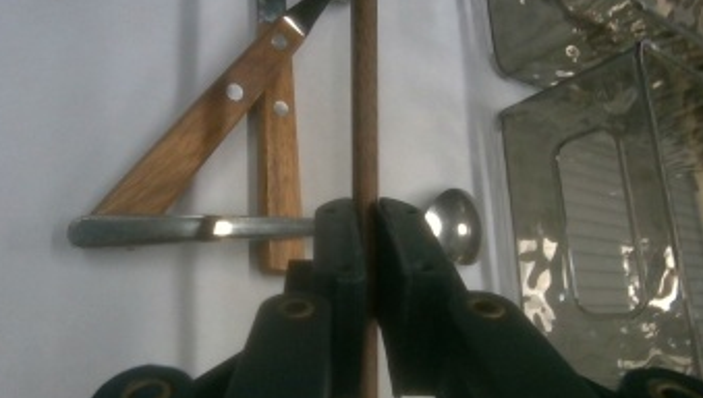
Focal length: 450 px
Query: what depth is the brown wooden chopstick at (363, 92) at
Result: about 3.6 inches
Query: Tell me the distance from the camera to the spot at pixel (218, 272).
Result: about 6.0 inches
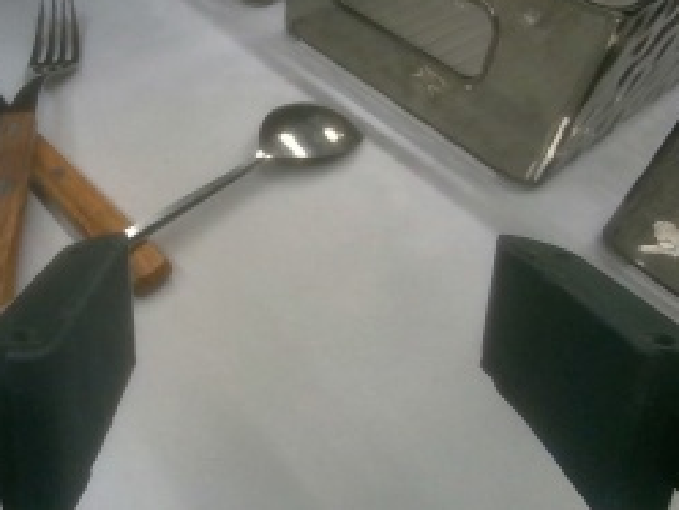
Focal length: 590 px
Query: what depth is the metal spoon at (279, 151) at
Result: about 9.2 inches
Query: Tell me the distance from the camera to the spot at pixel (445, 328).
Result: about 7.8 inches
